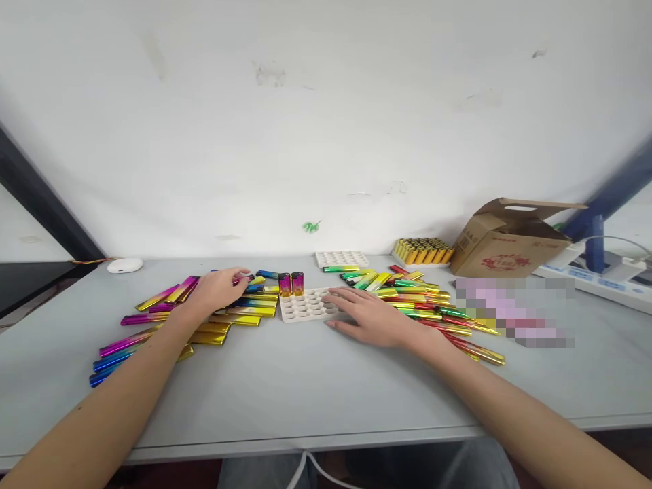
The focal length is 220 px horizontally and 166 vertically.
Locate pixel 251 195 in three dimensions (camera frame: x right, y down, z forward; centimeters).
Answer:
(-15.5, -13.3, 43.1)

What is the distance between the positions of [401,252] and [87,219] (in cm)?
70.2

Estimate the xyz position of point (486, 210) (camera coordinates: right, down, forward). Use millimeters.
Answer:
(320, -91, 474)

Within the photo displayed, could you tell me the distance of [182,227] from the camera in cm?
44.7

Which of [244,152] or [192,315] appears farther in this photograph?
[244,152]

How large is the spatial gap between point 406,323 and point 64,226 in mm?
701

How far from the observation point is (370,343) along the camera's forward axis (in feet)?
0.984

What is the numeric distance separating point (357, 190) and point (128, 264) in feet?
1.762

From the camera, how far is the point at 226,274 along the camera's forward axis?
0.346 metres

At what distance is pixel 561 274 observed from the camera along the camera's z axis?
1.714 feet

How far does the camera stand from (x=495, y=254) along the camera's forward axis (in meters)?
0.465

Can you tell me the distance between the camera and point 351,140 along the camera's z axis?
0.393 m

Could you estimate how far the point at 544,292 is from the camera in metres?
0.524

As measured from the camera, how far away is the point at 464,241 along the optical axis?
1.657 feet

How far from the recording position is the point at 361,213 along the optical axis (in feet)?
1.639

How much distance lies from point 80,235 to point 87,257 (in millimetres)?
70

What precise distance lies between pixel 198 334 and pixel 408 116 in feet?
1.875

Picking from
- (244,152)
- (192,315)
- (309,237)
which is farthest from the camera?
(309,237)

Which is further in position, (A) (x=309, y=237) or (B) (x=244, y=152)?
(A) (x=309, y=237)

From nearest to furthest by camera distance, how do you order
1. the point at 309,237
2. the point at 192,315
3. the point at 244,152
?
the point at 192,315 < the point at 244,152 < the point at 309,237

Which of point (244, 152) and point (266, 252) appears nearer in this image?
point (244, 152)

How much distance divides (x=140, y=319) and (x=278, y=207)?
1.171 feet

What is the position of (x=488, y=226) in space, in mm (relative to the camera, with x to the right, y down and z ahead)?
(306, -46, 446)
